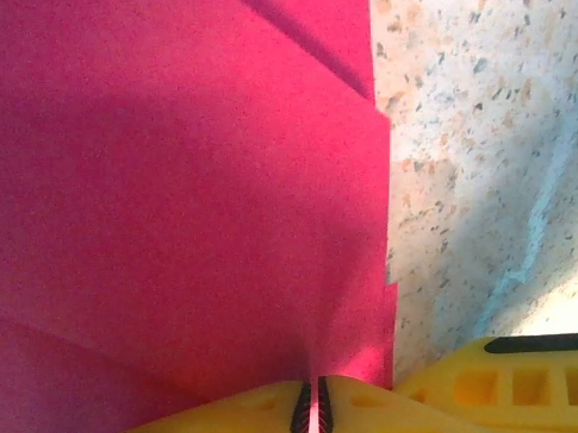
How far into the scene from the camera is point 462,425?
6.6 centimetres

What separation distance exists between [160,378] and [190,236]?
2.4 centimetres

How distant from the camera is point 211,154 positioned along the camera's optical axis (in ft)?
0.194

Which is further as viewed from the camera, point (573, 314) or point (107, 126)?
point (573, 314)

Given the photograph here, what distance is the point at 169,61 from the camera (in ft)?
0.171

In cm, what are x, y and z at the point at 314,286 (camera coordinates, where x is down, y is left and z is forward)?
(1.2, -0.4, 8.0)

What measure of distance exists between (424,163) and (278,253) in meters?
0.035

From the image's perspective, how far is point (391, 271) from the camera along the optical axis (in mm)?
94

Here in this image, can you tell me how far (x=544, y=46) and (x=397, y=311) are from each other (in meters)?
0.064

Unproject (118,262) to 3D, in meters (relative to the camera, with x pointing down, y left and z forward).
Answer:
(0.006, 0.021, 0.058)

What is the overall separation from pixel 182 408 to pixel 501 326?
0.356ft

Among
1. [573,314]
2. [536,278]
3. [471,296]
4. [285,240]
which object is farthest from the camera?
[573,314]

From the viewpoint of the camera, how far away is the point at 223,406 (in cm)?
7.3

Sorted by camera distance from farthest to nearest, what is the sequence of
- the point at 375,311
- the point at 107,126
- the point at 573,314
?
1. the point at 573,314
2. the point at 375,311
3. the point at 107,126

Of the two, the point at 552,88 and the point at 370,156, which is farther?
the point at 552,88

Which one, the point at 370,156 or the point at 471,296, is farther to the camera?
the point at 471,296

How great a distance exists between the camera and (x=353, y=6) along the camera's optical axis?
2.50 inches

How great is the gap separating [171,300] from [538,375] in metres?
0.084

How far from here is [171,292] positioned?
0.064 metres

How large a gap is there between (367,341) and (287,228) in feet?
0.136

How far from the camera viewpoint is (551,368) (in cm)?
9.9

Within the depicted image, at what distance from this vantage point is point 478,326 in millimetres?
132

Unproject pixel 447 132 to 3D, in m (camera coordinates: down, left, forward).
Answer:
(-0.016, -0.030, 0.087)
